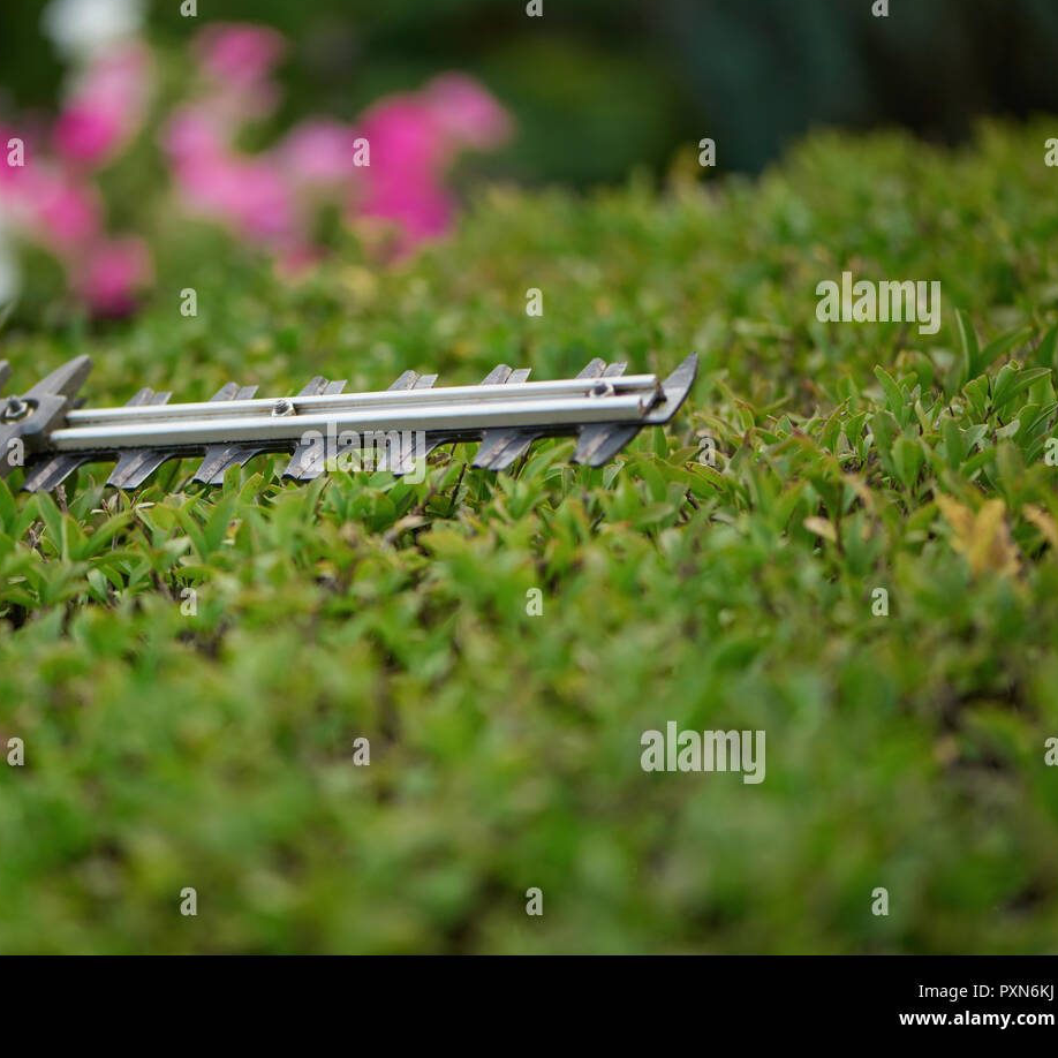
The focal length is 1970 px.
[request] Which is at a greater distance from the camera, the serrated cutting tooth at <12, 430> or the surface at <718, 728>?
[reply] The serrated cutting tooth at <12, 430>.
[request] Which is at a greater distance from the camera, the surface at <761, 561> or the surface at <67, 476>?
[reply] The surface at <67, 476>.
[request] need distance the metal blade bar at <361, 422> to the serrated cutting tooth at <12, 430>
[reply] 6.4in.
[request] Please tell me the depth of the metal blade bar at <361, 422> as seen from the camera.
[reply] 32.4in.
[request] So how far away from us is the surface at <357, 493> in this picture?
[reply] 32.2in.
